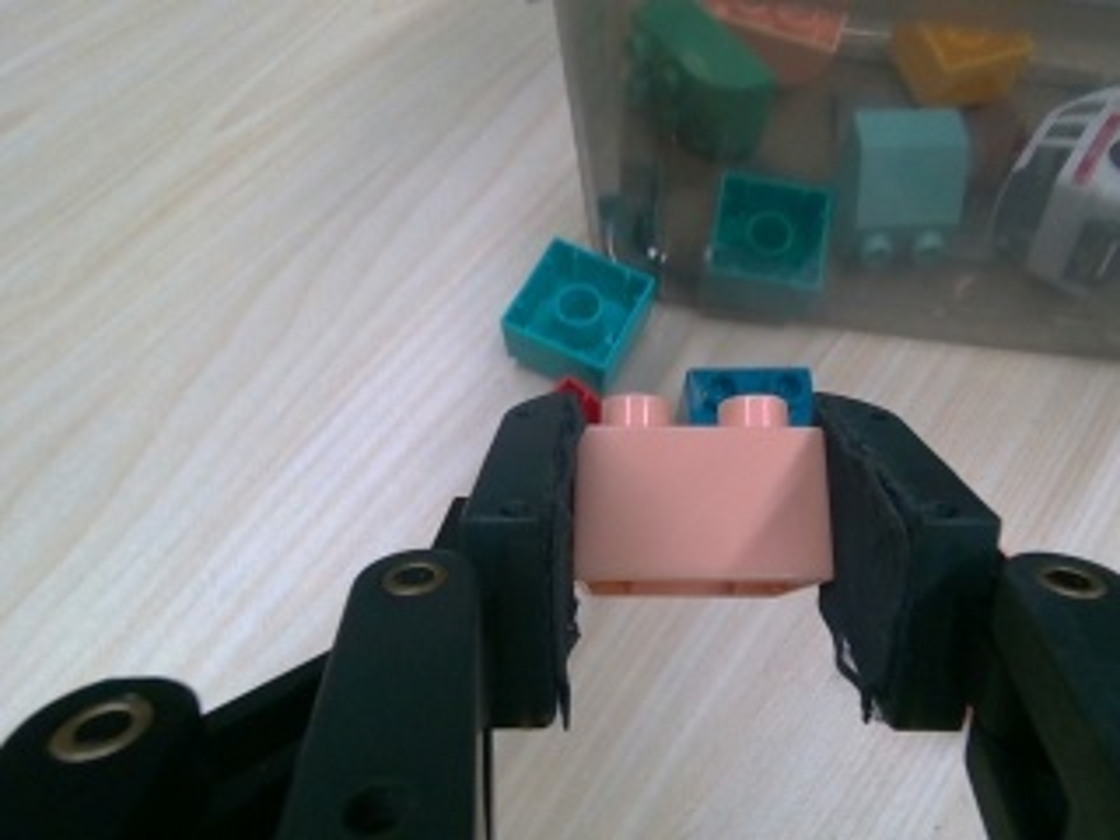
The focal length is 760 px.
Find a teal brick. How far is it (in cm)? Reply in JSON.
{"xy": [579, 316], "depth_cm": 21.6}
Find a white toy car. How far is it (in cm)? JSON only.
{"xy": [1097, 148], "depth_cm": 14.4}
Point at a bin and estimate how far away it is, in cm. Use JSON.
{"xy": [939, 295], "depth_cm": 20.5}
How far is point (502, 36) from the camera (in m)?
0.276
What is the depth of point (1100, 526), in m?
0.210
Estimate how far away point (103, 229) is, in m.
0.239
